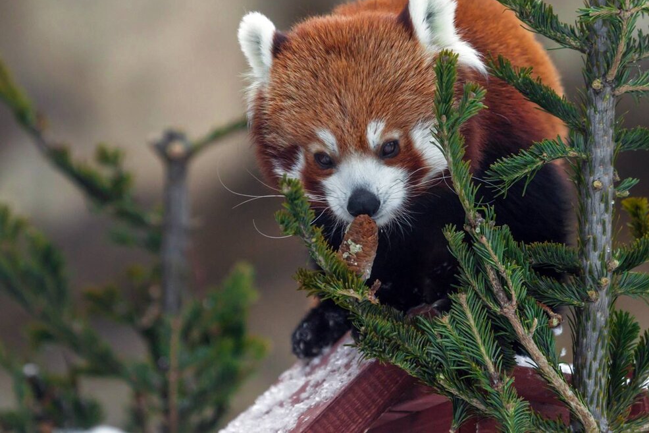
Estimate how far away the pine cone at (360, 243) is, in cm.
803.3
